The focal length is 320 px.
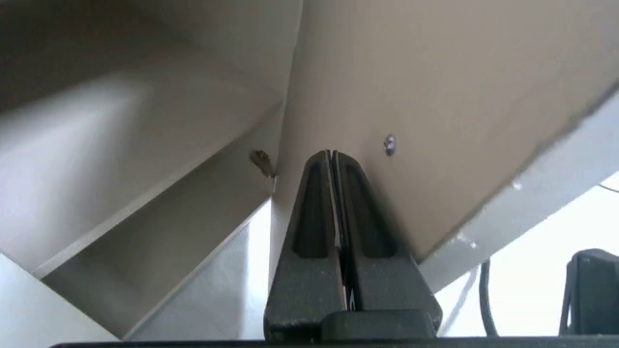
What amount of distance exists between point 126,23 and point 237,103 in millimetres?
266

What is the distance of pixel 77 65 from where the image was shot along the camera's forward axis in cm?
45.4

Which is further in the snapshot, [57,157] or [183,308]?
[183,308]

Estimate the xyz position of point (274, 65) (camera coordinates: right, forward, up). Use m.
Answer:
(-0.054, 0.481, 0.170)

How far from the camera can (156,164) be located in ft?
1.25

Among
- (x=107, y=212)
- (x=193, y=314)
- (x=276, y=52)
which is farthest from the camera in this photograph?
(x=193, y=314)

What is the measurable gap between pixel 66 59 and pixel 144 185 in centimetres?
26.6

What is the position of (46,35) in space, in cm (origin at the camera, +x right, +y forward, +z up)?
(-40.6, 48.2, 21.8)

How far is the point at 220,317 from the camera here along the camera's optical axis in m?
0.64

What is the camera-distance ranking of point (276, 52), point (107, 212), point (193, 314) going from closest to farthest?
point (107, 212) < point (276, 52) < point (193, 314)

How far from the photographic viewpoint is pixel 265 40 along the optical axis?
0.46 meters

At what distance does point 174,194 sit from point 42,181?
30.7 cm

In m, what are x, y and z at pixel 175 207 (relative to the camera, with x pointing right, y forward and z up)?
(-0.264, 0.621, -0.061)

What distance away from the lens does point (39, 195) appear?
322mm

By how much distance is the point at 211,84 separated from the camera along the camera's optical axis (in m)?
0.49

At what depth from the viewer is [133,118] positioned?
41.5 centimetres

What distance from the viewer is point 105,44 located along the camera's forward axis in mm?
496

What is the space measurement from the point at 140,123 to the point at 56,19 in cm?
28.6

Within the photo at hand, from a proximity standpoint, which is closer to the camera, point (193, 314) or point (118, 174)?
point (118, 174)

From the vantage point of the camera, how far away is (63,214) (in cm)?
31.7

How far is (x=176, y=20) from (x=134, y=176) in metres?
0.31

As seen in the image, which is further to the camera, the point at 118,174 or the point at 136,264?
the point at 136,264

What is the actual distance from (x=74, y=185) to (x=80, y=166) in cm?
2.6
